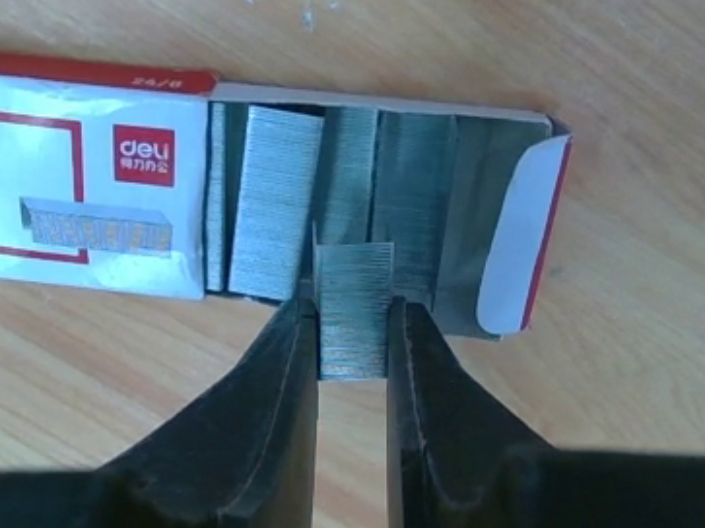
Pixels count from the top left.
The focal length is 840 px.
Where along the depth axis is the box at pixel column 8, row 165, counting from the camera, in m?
0.137 m

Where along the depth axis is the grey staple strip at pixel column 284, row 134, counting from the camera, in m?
0.135 m

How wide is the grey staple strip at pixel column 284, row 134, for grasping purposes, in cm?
1.2 cm

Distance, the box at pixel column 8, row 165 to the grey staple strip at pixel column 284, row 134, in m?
0.046 m

